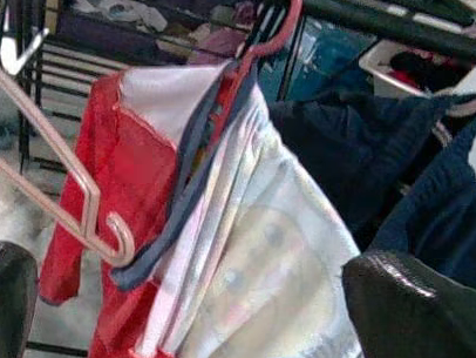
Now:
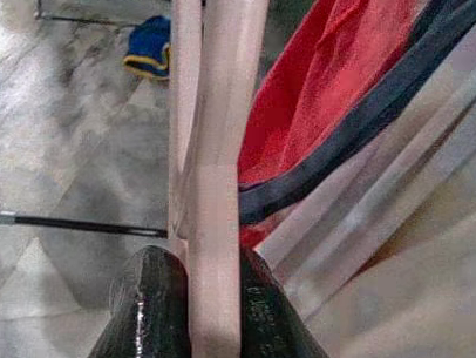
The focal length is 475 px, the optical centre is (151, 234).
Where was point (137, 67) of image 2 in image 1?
hidden
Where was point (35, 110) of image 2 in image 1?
hidden
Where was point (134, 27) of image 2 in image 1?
hidden
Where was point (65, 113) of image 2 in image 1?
hidden
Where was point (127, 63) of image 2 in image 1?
hidden
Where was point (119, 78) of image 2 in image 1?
hidden
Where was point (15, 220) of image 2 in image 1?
out of view
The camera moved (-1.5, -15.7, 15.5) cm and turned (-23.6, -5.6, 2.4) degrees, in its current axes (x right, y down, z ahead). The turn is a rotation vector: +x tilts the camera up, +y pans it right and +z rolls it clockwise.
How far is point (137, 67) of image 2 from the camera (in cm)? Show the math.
Same point in image 1: hidden, so can't triangulate
Estimated depth ≈ 106.6 cm
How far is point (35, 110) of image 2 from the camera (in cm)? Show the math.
Same point in image 1: hidden, so can't triangulate
Estimated depth ≈ 96.3 cm
